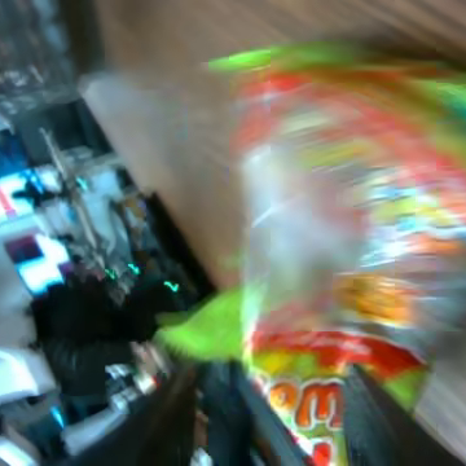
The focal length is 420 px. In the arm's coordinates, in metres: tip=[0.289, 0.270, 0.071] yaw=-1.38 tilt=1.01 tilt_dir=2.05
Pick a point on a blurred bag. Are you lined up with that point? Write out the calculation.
Blurred bag: pixel (413, 220)
Going straight down, the gripper lands at: (405, 304)
Error right in the picture ≈ -0.005 m
Error up in the picture ≈ 0.024 m
Picture right, in the arm's axes = (cos(yaw), sin(yaw)) = (cos(-1.38), sin(-1.38)) = (0.190, -0.982)
Picture up, in the arm's axes = (-sin(yaw), cos(yaw)) = (0.982, 0.190)
Move = error right * picture right + error up * picture up = -0.005 * (0.190, -0.982) + 0.024 * (0.982, 0.190) = (0.023, 0.009) m
Target = tip + move = (0.289, 0.270) + (0.023, 0.009) = (0.312, 0.279) m
Distance to move = sqrt(0.023^2 + 0.009^2) = 0.025 m
Lined up (within 0.02 m)? 0.025 >= 0.02, so no
